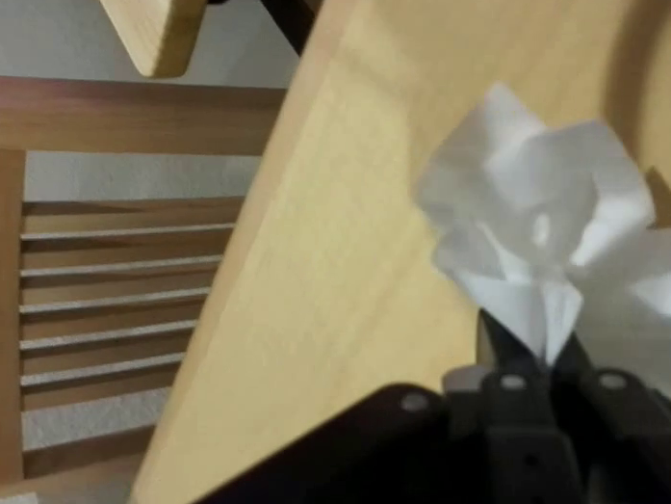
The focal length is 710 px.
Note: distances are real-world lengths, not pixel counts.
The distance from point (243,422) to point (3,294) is 28 centimetres.
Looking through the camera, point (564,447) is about 10 centimetres away.
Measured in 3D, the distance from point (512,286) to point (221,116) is 36 centimetres.
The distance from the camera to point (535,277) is 15 centimetres.
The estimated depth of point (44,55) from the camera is 118 centimetres.
